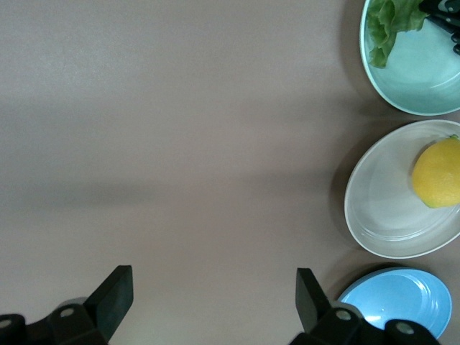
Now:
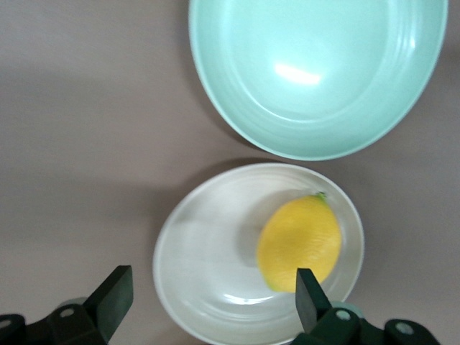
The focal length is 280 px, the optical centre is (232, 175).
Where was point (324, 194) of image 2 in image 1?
[456, 135]
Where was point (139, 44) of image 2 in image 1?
[316, 64]
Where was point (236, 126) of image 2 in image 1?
[392, 102]
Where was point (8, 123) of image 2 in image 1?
[241, 134]
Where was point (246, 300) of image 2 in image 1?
[399, 226]
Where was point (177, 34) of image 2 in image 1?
[340, 50]
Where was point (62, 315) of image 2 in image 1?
on the gripper
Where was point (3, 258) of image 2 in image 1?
[240, 223]
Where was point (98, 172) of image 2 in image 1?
[295, 154]
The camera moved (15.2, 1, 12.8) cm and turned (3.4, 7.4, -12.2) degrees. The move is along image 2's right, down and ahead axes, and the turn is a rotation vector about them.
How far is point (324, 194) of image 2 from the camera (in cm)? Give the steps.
Same point in image 1: (456, 135)
Lens distortion: small
Without the rotation = (456, 135) rotated by (-3.4, -7.4, 12.2) degrees = (403, 195)
Disparity in x = 403 - 324 = 79 px
Pixels from centre = 403 - 232 = 171 px
Depth = (focal length · move right - pixels from centre · move ahead) / disparity = (280 · 15.2 - 171 · 12.8) / 79 = (4256 - 2188.8) / 79 = 2067.2 / 79 = 26.2 cm
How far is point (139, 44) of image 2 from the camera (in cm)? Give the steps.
Same point in image 1: (316, 64)
Lens distortion: small
Without the rotation = (316, 64) rotated by (-3.4, -7.4, 12.2) degrees = (295, 101)
Disparity in x = 295 - 139 = 156 px
Pixels from centre = 295 - 232 = 63 px
Depth = (focal length · move right - pixels from centre · move ahead) / disparity = (280 · 15.2 - 63 · 12.8) / 156 = (4256 - 806.4) / 156 = 3449.6 / 156 = 22.1 cm
